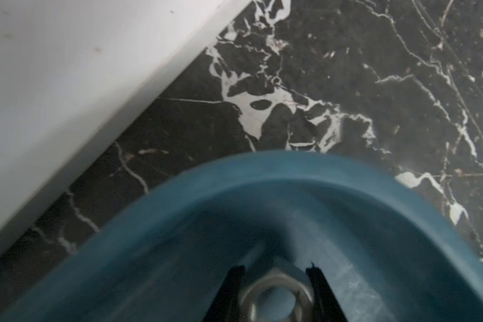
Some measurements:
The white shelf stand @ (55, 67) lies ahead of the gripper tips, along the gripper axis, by 3.3 cm.
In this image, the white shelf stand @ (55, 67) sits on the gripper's left.
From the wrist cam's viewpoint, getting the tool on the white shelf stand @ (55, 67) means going up.
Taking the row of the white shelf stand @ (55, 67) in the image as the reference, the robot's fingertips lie below it.
